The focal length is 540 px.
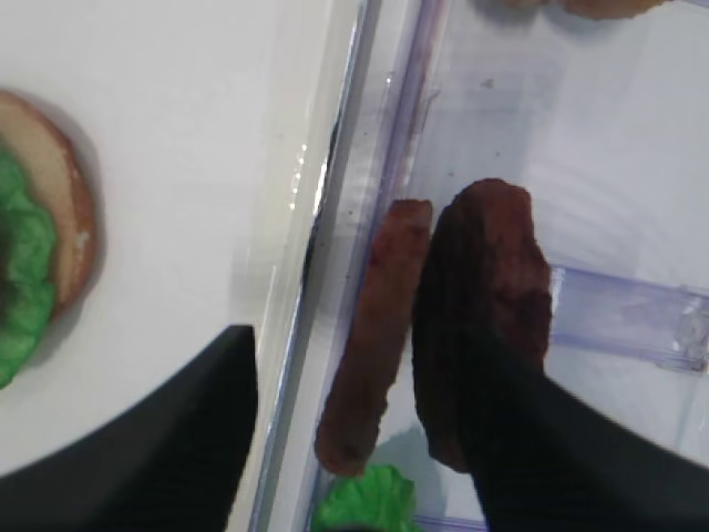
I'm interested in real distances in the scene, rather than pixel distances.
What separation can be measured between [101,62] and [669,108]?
0.723 ft

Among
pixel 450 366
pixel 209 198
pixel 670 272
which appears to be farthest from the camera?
pixel 670 272

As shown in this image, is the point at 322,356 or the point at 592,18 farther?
the point at 322,356

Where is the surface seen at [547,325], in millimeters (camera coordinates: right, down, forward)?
(47, 19, 135)

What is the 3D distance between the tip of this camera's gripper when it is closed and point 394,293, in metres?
0.021

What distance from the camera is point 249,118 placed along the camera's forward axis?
207 mm

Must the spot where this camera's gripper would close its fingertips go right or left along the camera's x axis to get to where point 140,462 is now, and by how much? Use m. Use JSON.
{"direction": "left", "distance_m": 0.026}

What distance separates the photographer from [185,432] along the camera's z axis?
0.075m

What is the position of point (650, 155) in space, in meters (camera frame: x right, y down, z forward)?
(0.120, -0.038, 0.223)

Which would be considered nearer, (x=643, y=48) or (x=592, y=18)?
(x=592, y=18)

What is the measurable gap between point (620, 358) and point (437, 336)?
11.4 centimetres

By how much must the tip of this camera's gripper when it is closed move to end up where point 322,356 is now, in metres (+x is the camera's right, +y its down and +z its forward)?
(-0.014, 0.020, 0.107)

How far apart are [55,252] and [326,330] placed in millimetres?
105

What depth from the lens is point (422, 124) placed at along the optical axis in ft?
0.701

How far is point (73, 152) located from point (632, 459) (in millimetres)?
197

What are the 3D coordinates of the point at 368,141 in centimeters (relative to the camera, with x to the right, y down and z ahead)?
(0.4, -4.3, 21.3)

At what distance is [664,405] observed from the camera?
9.73 inches

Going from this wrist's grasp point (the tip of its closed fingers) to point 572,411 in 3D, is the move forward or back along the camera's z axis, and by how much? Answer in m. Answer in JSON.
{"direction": "back", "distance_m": 0.040}

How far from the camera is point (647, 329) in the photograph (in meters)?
0.239

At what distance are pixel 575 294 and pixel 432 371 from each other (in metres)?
0.093

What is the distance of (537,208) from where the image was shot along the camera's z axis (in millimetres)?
224

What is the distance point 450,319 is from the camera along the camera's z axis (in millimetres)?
166

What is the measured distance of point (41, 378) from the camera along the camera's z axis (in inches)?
8.64

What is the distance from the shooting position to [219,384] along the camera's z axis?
0.300ft

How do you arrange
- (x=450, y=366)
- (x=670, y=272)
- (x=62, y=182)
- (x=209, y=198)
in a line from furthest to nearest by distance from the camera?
(x=670, y=272) > (x=209, y=198) > (x=62, y=182) > (x=450, y=366)

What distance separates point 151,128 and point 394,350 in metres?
0.133
